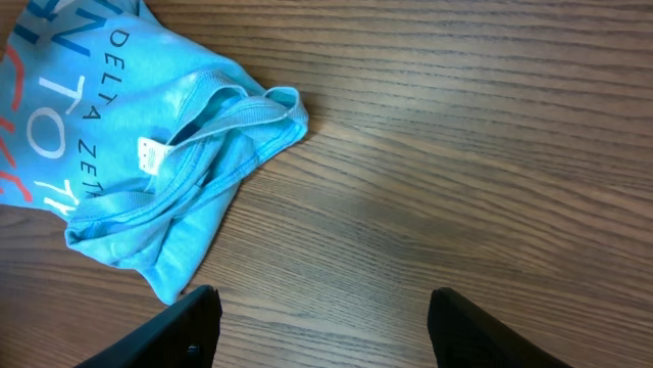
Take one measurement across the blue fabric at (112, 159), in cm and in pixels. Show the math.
True span ≈ 18.3 cm
Edges: (66, 240), (183, 39)
Span in pixels = √((183 - 66)² + (240 - 39)²) = 233 px
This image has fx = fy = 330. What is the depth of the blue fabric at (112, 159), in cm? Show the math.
Depth = focal length × true span / span in pixels = 330 × 18.3 / 233 = 25.9 cm
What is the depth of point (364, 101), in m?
0.251
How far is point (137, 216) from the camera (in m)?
0.255
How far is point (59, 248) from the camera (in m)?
0.333
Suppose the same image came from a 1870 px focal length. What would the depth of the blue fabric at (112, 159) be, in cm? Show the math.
Depth = focal length × true span / span in pixels = 1870 × 18.3 / 233 = 146.9 cm
